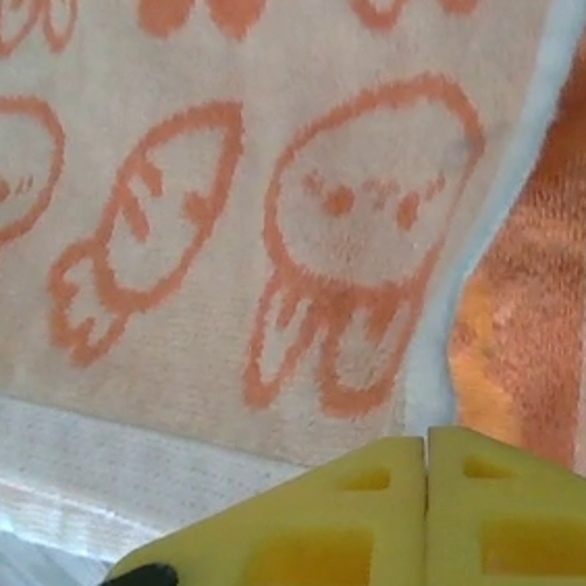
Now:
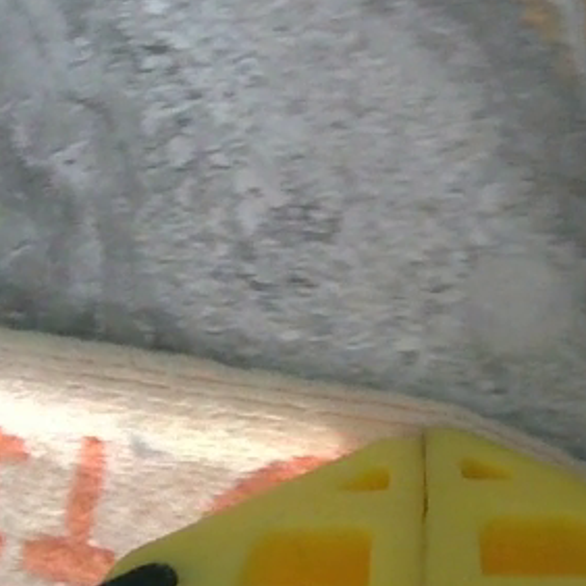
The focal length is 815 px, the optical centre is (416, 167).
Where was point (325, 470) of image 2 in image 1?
on the gripper
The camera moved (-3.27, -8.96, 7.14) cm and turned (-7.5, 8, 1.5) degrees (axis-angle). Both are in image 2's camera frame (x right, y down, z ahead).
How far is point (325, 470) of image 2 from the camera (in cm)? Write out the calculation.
Same point in image 1: it moves with the camera, so can't triangulate
Depth ≈ 8.1 cm
